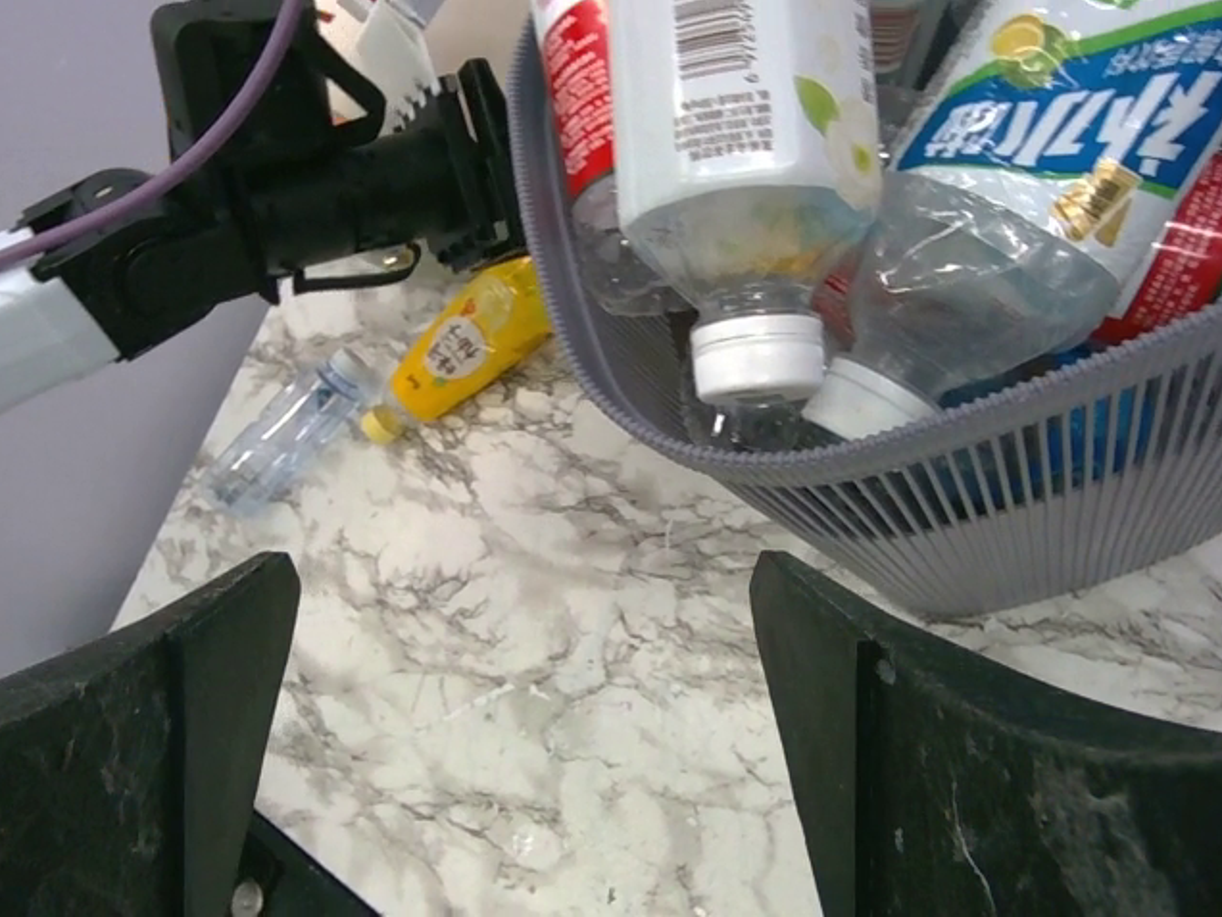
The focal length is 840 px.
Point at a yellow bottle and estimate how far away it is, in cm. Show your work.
Position in the image: (492, 325)
Opposite edges: (429, 326), (481, 388)
Size in pixels = sqrt((481 - 429)**2 + (388 - 326)**2) = 81 px
Real size ~ 6.1 cm
Depth = focal length * real size / size in pixels = 840 * 6.1 / 81 = 63.3 cm
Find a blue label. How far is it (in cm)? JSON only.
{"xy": [1124, 100], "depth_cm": 18.0}
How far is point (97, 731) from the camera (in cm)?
8.4
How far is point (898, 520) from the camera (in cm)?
24.6
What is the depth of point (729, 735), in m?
0.48
